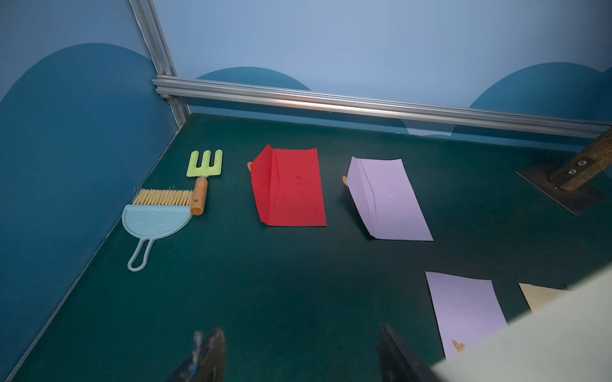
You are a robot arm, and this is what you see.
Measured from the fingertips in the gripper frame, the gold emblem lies 21.7 cm to the right, 20.4 cm down and 12.1 cm forward.
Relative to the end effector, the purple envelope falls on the right.
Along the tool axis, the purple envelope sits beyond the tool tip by 16.5 cm.
